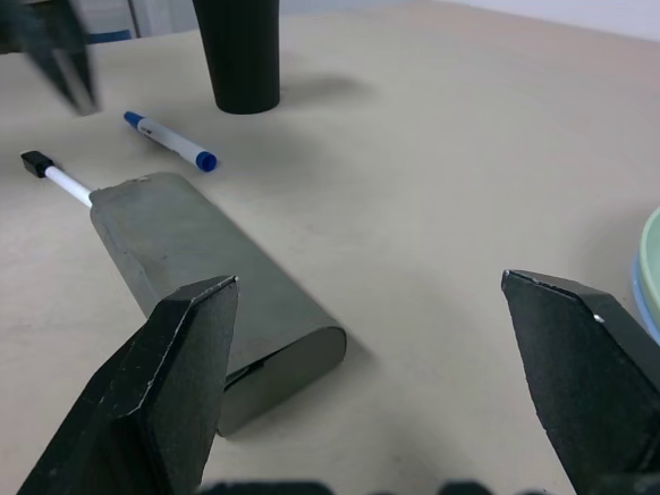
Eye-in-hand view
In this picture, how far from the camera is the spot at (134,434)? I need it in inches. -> 2.3 inches from the camera.
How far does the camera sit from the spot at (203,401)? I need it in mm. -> Somewhere near 79 millimeters.
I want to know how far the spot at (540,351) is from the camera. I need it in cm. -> I'd say 8.7 centimeters.
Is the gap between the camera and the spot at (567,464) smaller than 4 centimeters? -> no
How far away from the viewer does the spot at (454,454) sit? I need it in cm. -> It's 15.7 centimeters away.
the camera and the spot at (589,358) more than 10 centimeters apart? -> no
